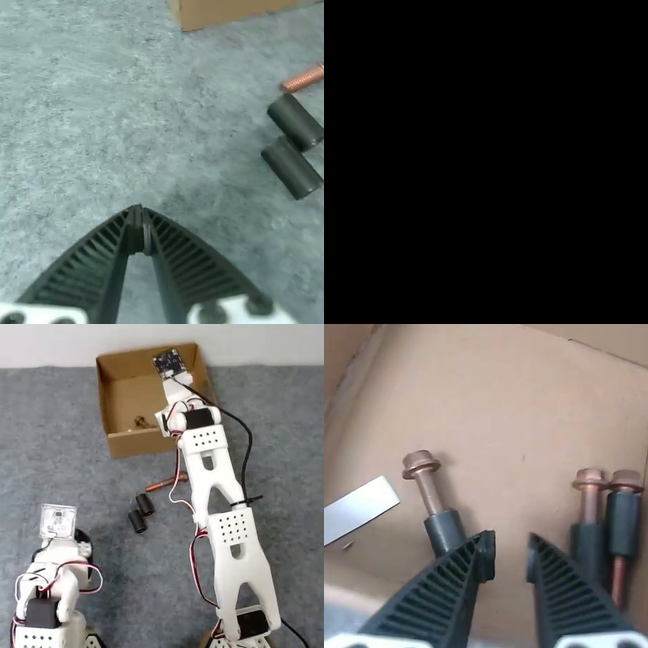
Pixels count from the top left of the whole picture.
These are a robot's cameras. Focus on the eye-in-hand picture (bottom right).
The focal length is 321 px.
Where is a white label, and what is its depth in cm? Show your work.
Position in the image: (347, 512)
Edges: (337, 500), (354, 530)
Size in the image = √((354 − 337)² + (530 − 500)²) = 34 px
Physical size ≈ 1.8 cm
Depth = focal length × physical size ÷ size in the image = 321 × 1.8 ÷ 34 = 17.0 cm
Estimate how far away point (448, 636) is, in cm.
7.8
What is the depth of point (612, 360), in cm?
21.7
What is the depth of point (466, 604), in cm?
9.7
